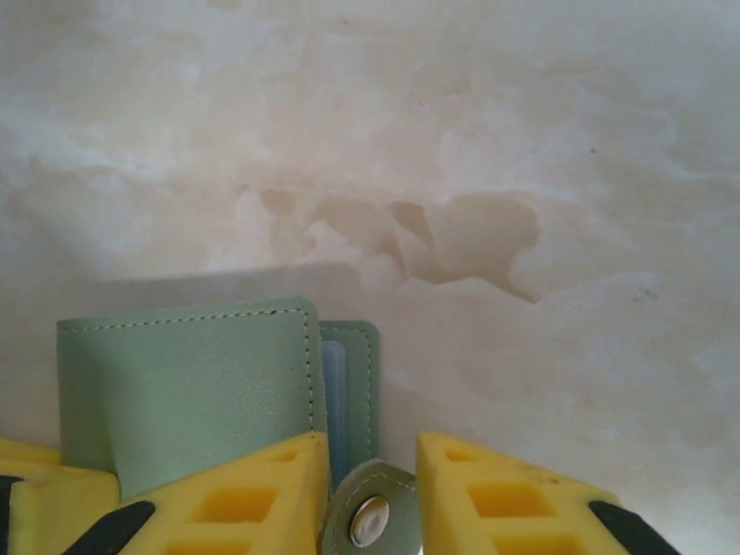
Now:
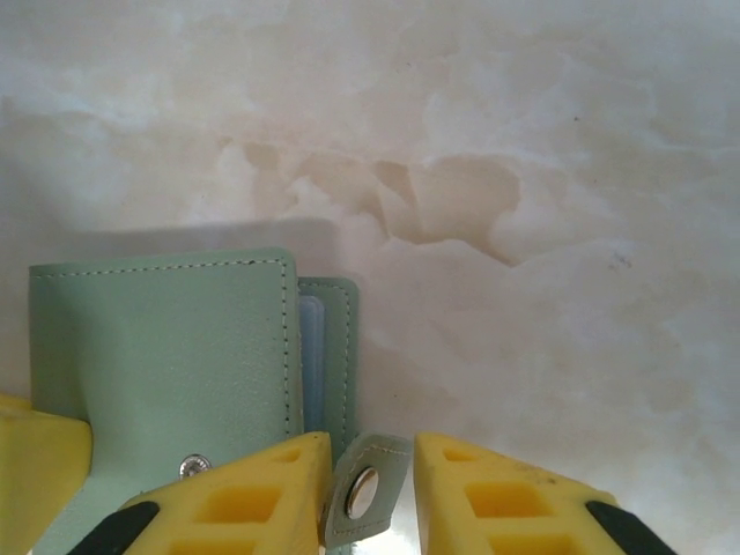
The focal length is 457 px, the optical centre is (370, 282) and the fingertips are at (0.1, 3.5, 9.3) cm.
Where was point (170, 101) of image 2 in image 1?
[188, 151]
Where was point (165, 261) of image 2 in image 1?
[188, 313]
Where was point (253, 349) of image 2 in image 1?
[278, 399]
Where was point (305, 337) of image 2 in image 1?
[328, 382]
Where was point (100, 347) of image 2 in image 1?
[126, 400]
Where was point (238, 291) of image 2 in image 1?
[260, 342]
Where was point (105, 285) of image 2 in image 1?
[129, 338]
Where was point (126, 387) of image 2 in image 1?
[153, 439]
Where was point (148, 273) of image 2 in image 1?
[171, 325]
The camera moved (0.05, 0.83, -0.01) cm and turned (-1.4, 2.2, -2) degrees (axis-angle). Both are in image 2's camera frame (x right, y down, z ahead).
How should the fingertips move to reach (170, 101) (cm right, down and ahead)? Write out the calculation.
In image 1: (188, 151)
Lens distortion: small
Corrected for the turn = (188, 151) rotated by (1.4, -2.2, 2) degrees = (171, 130)
Disparity in y = 130 − 101 = 29 px
Pixels from centre = 130 − 282 = -152 px
Depth = (focal length × move down − pixels from centre × move ahead) / disparity = (457 × 0.83 − (-152) × (-0.01)) / 29 = (379.31 − 1.52) / 29 = 377.79 / 29 = 13.0 cm
Right of the camera = (x − centre x) × depth / focal length = (170 − 370) × 13.0 / 457 = -5.7 cm
Down from the camera = (y − centre y) × depth / focal length = (101 − 282) × 13.0 / 457 = -5.1 cm
From the fingertips = (right, down, depth) − fingertips = (-5.7, -5.1, 13.0) − (0.1, 3.5, 9.3) = (-5.8, -8.6, 3.7) cm
Between the fingers? no
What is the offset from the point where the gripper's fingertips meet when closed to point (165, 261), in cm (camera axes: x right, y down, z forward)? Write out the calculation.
In image 1: (188, 313)
Lens distortion: small
Corrected for the turn = (188, 313) rotated by (1.4, -2.2, 2) degrees = (167, 295)
Disparity in y = 295 − 261 = 34 px
Pixels from centre = 295 − 282 = 13 px
Depth = (focal length × move down − pixels from centre × move ahead) / disparity = (457 × 0.83 − 13 × (-0.01)) / 34 = (379.31 − (-0.13)) / 34 = 379.44 / 34 = 11.2 cm
Right of the camera = (x − centre x) × depth / focal length = (165 − 370) × 11.2 / 457 = -5.0 cm
Down from the camera = (y − centre y) × depth / focal length = (261 − 282) × 11.2 / 457 = -0.5 cm
From the fingertips = (right, down, depth) − fingertips = (-5.0, -0.5, 11.2) − (0.1, 3.5, 9.3) = (-5.1, -4.0, 1.9) cm
Between the fingers? no
